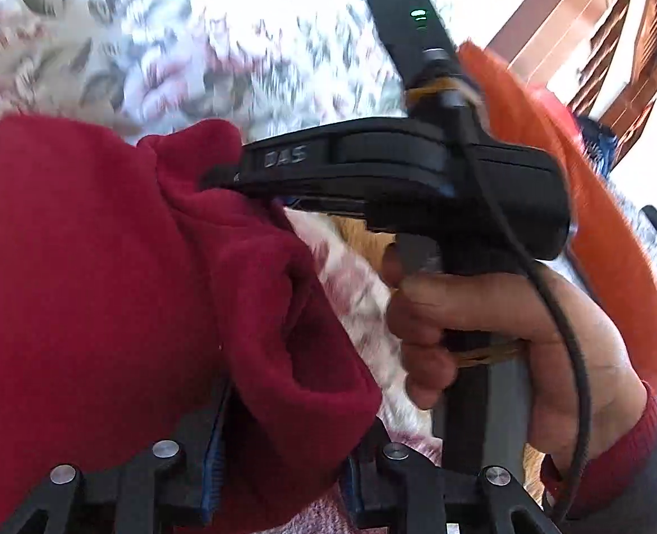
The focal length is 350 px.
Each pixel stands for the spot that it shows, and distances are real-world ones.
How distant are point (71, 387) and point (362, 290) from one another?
9.74 inches

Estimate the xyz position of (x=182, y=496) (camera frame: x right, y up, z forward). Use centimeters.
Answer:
(-2.9, -4.8, 5.6)

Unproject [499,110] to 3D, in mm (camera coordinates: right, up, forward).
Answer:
(229, 209, 383)

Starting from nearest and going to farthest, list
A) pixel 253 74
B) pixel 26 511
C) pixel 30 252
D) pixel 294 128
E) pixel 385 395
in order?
pixel 26 511, pixel 30 252, pixel 385 395, pixel 253 74, pixel 294 128

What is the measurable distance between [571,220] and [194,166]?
15.7 cm

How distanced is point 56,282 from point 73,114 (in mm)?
199

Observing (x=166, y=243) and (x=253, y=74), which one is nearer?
(x=166, y=243)

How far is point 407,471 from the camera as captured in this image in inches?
2.59

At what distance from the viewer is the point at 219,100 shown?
0.28 metres

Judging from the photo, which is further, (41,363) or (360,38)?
(360,38)

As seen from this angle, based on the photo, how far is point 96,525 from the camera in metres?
0.05

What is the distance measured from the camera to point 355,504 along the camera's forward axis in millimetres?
62

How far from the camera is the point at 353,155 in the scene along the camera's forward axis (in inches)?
3.83

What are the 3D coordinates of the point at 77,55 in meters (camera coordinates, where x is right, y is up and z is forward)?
(-0.182, 0.174, 0.177)

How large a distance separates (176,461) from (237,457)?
3.4 centimetres

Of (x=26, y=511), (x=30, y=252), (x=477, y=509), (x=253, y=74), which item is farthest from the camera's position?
(x=253, y=74)

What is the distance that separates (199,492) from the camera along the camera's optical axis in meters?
0.06

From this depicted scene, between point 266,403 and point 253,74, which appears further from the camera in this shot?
point 253,74

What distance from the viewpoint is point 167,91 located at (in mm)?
248

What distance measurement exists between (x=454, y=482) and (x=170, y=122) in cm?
31.7

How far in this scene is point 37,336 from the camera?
0.260 ft

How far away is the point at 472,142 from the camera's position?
0.10m

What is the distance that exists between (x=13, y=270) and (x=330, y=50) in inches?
14.80
